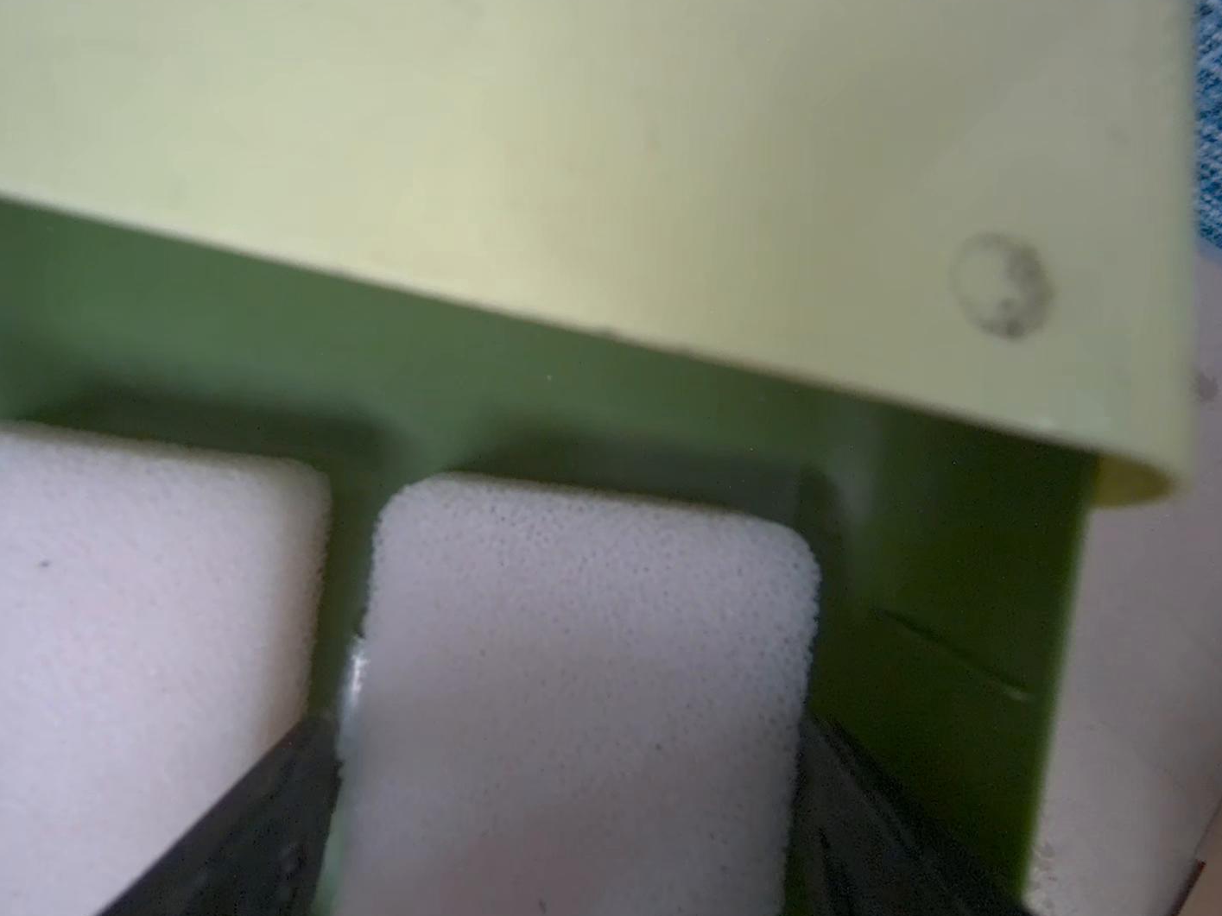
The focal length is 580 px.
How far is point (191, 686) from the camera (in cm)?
9.5
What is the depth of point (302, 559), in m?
0.100
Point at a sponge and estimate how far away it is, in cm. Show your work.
Pixel: (574, 635)
Edge pixels: (346, 708), (795, 764)
Span in pixels = sqrt((795 - 346)^2 + (764 - 708)^2) = 452 px
Physical span: about 7.1 cm
Distance = focal length * physical span / span in pixels = 580 * 7.1 / 452 = 9.1 cm
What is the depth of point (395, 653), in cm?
9.0
